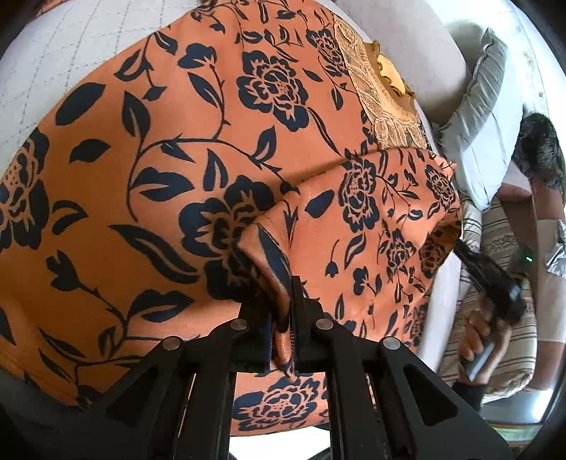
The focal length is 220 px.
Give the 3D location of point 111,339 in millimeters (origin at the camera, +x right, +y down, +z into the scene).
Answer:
(-89, 57, 79)

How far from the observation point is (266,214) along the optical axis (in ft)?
0.390

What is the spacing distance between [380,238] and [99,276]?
9.17 inches

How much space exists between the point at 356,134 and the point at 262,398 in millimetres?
254

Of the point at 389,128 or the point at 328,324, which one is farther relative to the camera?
the point at 389,128

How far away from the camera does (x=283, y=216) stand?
0.406 feet

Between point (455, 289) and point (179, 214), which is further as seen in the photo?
point (455, 289)

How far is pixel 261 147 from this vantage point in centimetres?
13.9

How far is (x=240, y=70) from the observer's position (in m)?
0.129

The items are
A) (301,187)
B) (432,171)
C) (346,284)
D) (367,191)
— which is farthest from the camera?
(432,171)

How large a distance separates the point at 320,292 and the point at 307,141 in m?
0.117

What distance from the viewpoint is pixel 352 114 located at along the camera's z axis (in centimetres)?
20.5

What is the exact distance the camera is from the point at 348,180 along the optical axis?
0.184 metres

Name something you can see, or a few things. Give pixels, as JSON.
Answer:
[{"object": "cream lace collar panel", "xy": [379, 103]}, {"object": "light grey pillow", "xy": [485, 117]}, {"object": "pale quilted bed cover", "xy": [53, 60]}]

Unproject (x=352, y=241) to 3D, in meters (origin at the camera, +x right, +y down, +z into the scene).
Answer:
(0.062, 0.008, 0.179)

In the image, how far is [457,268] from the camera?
1.569ft

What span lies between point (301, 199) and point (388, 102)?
265 mm

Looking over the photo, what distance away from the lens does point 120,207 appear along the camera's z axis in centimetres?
8.8
